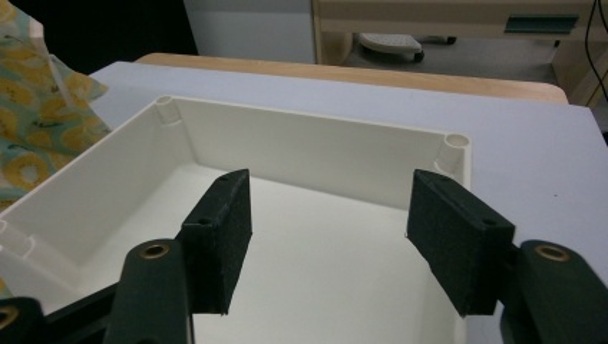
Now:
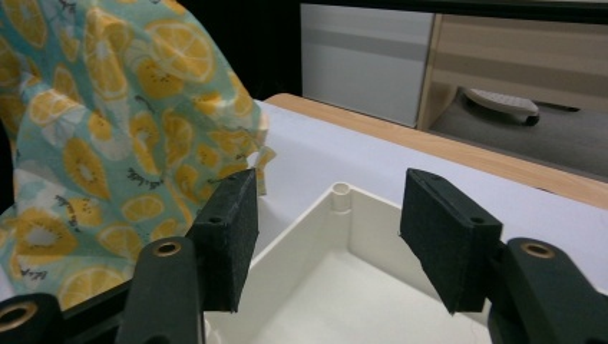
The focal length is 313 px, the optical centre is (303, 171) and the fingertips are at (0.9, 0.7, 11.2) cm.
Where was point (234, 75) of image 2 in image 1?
out of view
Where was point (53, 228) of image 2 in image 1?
out of view
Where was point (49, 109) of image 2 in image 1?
out of view
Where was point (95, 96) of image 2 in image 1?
out of view
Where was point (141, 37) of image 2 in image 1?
out of view
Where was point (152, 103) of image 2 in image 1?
out of view
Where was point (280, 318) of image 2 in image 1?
[127, 230]
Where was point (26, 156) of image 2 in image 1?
out of view
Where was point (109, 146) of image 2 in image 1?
out of view
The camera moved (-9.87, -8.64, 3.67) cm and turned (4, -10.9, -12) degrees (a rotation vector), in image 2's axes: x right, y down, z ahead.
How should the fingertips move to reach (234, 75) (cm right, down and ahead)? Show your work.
Match in image 1: out of view, so can't triangulate
Depth by eye ≈ 22.7 cm
Right of the camera = (x − centre x) × depth ÷ focal length = (234 − 303) × 22.7 ÷ 313 = -5.0 cm
Down from the camera = (y − centre y) × depth ÷ focal length = (75 − 171) × 22.7 ÷ 313 = -7.0 cm
Offset = (right, down, depth) − fingertips = (-5.0, -7.0, 22.7) − (0.9, 0.7, 11.2) = (-5.9, -7.7, 11.5) cm
Between the fingers? no
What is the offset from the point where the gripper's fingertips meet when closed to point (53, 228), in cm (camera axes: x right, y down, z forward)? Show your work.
Match in image 1: out of view, so can't triangulate
Depth by eye ≈ 22.8 cm
Right of the camera ≈ -18.4 cm
Down from the camera ≈ 4.2 cm
Offset = (right, down, depth) − fingertips = (-18.4, 4.2, 22.8) − (0.9, 0.7, 11.2) = (-19.3, 3.5, 11.6) cm
Between the fingers? no
